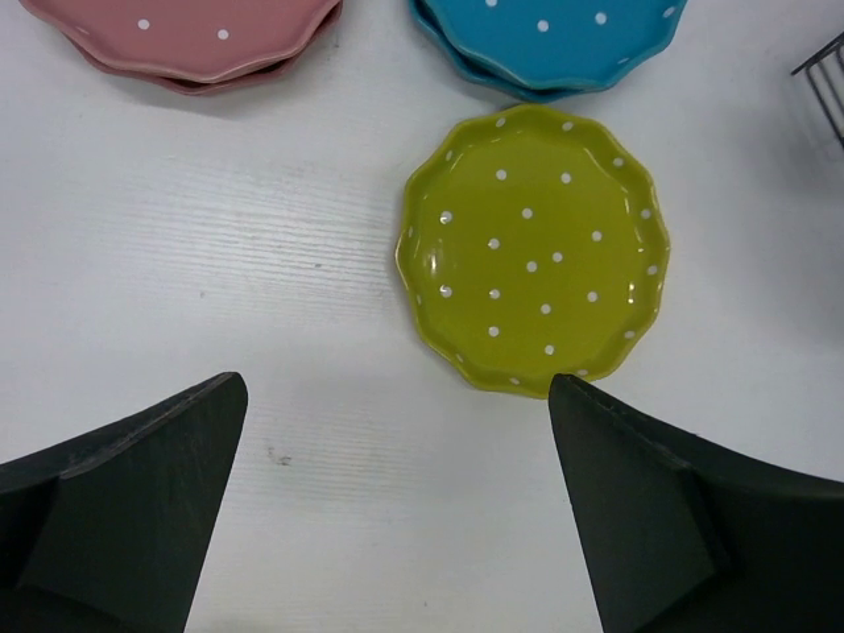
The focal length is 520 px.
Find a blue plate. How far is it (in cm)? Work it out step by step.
Pixel: (541, 45)
Edge pixels: (451, 45), (666, 45)
Span in pixels = 666 - 451 = 215 px
True span ~ 14.1 cm
Depth = focal length * true span / span in pixels = 520 * 14.1 / 215 = 34.1 cm
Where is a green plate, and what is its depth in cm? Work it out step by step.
Pixel: (532, 251)
Edge pixels: (408, 289), (658, 211)
Span in pixels = sqrt((658 - 408)**2 + (289 - 211)**2) = 262 px
True span ~ 18.5 cm
Depth = focal length * true span / span in pixels = 520 * 18.5 / 262 = 36.7 cm
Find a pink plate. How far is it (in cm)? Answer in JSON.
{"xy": [194, 40], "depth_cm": 28.6}
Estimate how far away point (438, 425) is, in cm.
35.5
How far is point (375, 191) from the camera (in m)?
0.341
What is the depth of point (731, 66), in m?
0.388
